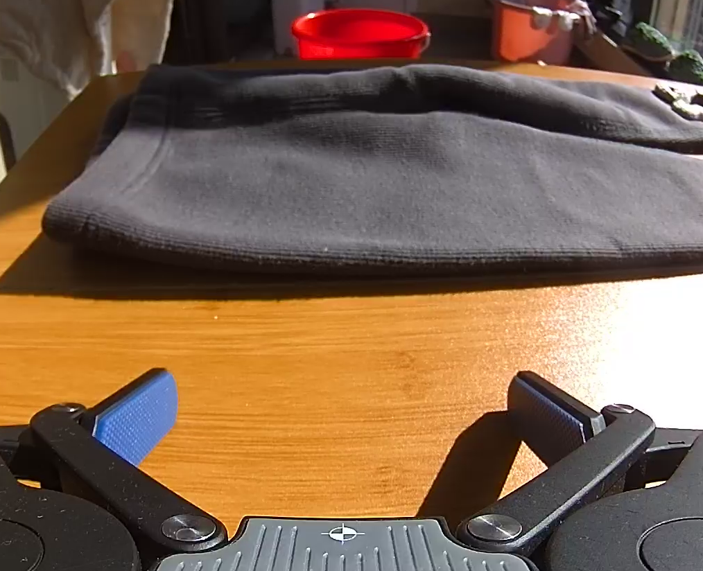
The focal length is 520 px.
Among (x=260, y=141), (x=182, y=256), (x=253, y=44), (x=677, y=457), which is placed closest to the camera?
(x=677, y=457)

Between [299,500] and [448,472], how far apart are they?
44 millimetres

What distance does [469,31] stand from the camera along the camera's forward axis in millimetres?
2148

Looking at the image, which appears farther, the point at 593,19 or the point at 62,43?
the point at 593,19

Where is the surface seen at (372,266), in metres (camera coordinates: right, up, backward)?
(0.008, 0.007, -0.198)

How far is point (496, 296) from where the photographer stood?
0.645ft

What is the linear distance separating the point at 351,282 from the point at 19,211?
0.186 m

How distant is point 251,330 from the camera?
7.15 inches

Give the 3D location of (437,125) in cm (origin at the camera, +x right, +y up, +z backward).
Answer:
(4.6, 8.5, -26.6)

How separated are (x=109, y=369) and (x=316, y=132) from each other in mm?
163

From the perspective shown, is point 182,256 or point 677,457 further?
point 182,256

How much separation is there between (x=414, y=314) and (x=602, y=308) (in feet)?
0.256

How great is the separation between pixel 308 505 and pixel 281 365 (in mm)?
51

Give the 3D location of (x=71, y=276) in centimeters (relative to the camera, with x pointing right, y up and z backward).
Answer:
(-12.0, 0.3, -20.0)

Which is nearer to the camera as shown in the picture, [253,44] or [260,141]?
[260,141]

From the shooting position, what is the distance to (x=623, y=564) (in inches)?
2.06

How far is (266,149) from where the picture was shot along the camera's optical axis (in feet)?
0.849

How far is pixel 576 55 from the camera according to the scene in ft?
5.984

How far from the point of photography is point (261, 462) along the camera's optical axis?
0.474 feet

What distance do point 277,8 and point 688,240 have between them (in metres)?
1.965

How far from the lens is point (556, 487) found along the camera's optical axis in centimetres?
7.4

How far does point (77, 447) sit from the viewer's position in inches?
3.13

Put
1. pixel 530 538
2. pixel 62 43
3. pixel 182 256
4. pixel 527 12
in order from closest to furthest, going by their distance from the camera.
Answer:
1. pixel 530 538
2. pixel 182 256
3. pixel 62 43
4. pixel 527 12
